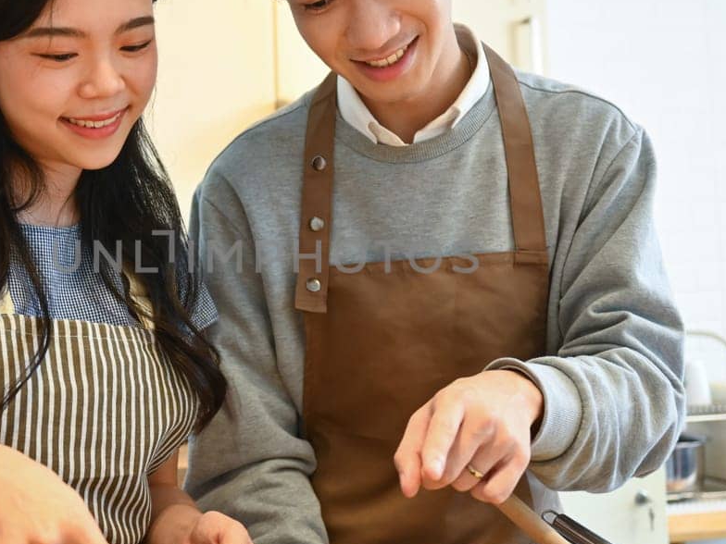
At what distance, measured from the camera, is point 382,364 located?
1305 mm

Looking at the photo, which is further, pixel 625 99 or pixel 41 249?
pixel 625 99

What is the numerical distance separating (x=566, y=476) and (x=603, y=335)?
158mm

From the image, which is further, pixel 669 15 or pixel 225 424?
pixel 669 15

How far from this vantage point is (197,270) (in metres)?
1.29

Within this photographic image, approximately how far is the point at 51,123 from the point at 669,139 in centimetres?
279

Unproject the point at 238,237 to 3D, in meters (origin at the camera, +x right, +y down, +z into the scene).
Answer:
(-0.15, -0.04, 1.36)

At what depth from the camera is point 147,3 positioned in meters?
1.14

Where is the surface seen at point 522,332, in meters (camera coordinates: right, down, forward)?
(0.17, 0.07, 1.32)

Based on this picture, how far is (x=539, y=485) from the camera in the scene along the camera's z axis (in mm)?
1303

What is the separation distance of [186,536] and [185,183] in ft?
5.60

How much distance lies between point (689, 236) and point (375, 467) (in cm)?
250

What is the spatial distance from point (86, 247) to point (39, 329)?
0.14 m

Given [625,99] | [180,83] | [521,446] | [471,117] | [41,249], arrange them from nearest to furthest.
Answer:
[521,446]
[41,249]
[471,117]
[180,83]
[625,99]

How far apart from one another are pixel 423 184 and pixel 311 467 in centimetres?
34

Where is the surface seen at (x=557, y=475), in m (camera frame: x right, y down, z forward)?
(0.17, 0.18, 1.08)

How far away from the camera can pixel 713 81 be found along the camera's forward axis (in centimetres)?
364

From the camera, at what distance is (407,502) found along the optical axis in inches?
50.5

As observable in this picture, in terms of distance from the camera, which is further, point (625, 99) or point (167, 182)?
point (625, 99)

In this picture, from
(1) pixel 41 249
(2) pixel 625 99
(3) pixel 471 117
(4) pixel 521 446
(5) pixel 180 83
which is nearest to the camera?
(4) pixel 521 446

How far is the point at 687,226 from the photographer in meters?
3.59

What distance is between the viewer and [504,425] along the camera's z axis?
37.1 inches

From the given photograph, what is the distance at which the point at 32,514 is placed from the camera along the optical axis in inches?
28.8
